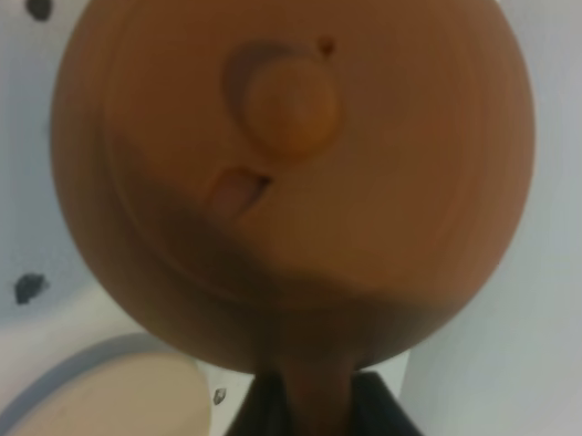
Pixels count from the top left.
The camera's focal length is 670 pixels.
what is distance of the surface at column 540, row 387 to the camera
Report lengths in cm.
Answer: About 41 centimetres from the camera.
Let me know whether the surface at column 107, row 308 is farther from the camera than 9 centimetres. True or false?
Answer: true
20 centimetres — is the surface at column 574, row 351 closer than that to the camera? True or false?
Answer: false
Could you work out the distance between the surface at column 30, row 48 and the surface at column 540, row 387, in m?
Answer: Approximately 0.35 metres.
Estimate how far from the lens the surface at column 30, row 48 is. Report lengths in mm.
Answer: 166 millimetres, roughly.
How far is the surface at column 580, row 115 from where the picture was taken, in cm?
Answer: Around 37 centimetres.
